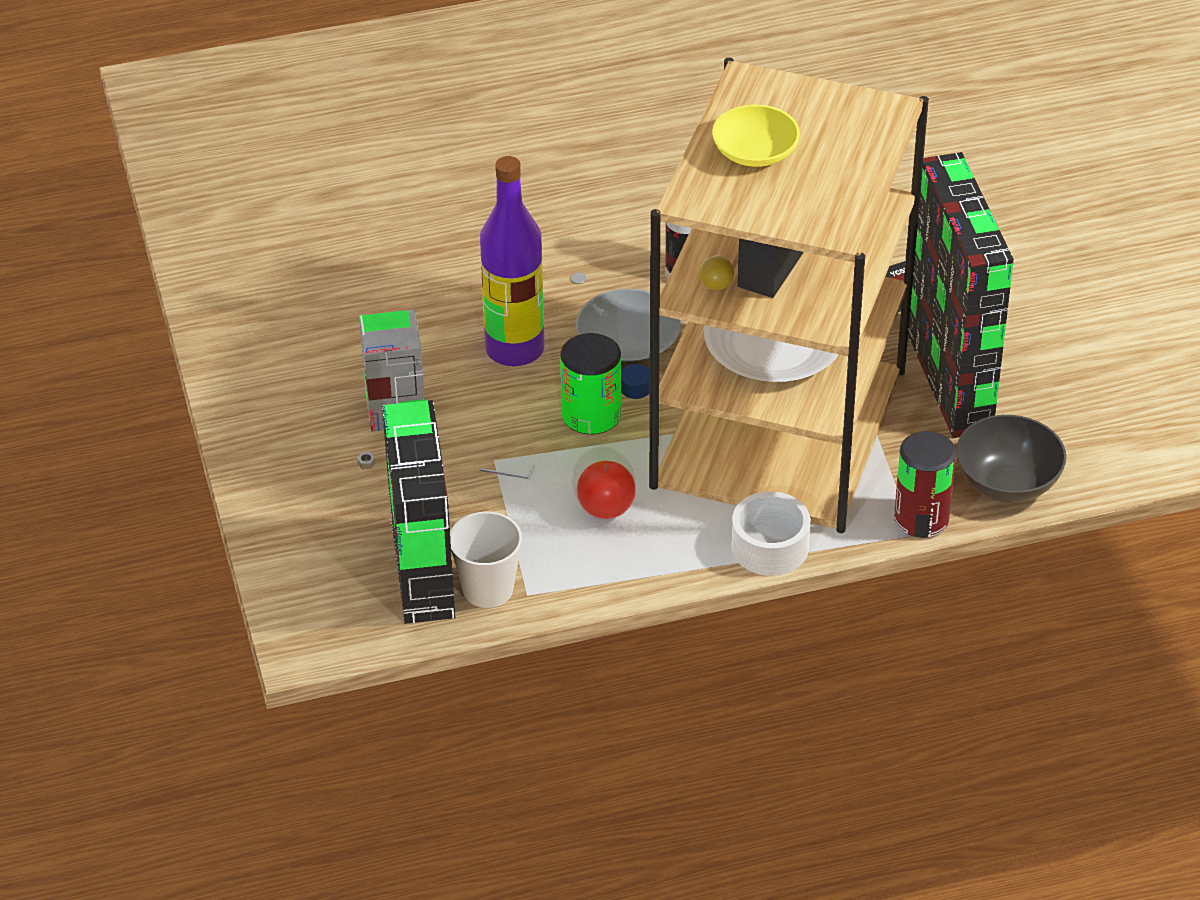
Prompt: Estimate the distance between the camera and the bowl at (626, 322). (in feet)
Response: Approx. 12.9 feet

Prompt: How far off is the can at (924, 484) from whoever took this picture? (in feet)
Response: Approx. 11.8 feet

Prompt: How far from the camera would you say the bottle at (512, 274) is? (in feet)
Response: Approx. 12.4 feet

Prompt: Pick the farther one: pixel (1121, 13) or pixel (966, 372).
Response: Pixel (1121, 13)

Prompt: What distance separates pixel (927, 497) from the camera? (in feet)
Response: Approx. 11.9 feet

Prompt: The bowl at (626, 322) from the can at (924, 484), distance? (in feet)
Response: Approx. 1.7 feet

